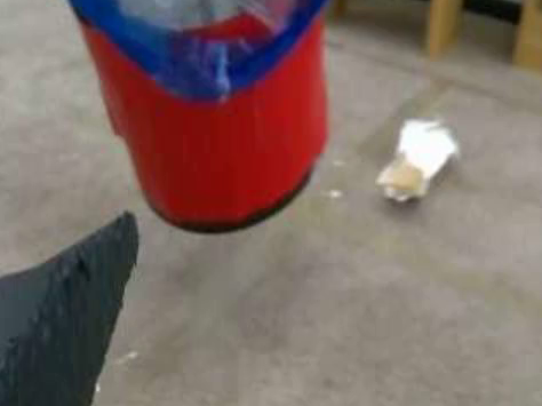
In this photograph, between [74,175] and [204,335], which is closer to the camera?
[204,335]

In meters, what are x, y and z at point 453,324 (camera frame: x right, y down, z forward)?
(0.168, 0.083, 0.493)

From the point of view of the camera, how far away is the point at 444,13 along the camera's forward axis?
1.23m

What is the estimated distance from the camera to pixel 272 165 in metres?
0.42

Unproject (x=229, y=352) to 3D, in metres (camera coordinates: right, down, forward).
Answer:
(-0.032, 0.090, 0.448)

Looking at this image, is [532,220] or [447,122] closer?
[532,220]

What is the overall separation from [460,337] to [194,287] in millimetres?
242

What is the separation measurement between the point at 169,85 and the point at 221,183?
0.280ft

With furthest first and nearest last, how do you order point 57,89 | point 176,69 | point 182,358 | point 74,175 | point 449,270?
point 57,89 > point 74,175 > point 449,270 > point 182,358 > point 176,69

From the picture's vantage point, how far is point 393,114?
2.985ft

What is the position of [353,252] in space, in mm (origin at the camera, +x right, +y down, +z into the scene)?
(89, 38, 579)

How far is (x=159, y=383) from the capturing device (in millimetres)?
418

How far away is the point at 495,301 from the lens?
0.53 metres

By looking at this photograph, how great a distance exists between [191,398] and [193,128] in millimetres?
147

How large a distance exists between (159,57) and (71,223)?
30.5 centimetres

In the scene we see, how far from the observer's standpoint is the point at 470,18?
1589 millimetres

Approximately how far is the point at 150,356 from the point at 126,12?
0.680ft

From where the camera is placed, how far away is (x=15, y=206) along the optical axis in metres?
0.61

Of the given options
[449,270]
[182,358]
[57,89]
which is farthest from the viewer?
[57,89]

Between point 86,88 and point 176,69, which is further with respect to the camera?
point 86,88

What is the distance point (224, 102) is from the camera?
0.37 m

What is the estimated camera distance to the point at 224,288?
0.52m

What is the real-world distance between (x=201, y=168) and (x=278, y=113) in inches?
2.47
